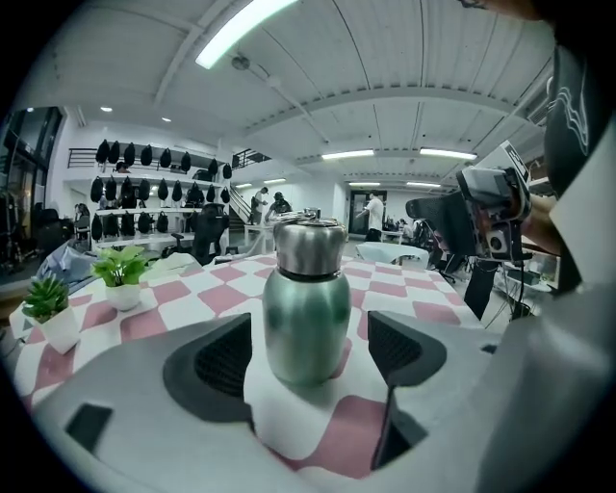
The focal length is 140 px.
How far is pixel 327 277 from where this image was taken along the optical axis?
0.307ft

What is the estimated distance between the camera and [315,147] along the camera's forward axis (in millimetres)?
3486

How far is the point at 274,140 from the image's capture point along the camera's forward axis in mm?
3119

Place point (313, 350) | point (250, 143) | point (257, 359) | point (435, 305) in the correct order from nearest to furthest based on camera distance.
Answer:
point (313, 350) < point (257, 359) < point (435, 305) < point (250, 143)

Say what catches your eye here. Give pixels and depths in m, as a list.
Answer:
- bottle [306, 323]: 0.085 m
- lid [309, 246]: 0.084 m

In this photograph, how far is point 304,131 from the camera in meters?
2.713

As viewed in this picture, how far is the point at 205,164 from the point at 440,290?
9.862 feet

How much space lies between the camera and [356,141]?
2.928m

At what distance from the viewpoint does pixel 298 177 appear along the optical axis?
505.4cm

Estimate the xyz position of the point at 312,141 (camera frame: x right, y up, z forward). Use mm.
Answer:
(36, 2532, 3126)

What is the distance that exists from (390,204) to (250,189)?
5725 millimetres

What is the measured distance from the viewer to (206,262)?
161.1 centimetres

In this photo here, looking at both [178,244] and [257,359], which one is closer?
[257,359]

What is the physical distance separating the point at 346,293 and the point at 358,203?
18.461ft

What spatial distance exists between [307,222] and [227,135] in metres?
3.597

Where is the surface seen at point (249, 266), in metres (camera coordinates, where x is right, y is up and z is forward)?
(-0.171, -0.062, 0.387)

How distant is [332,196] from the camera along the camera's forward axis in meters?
4.811

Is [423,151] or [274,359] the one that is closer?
[274,359]
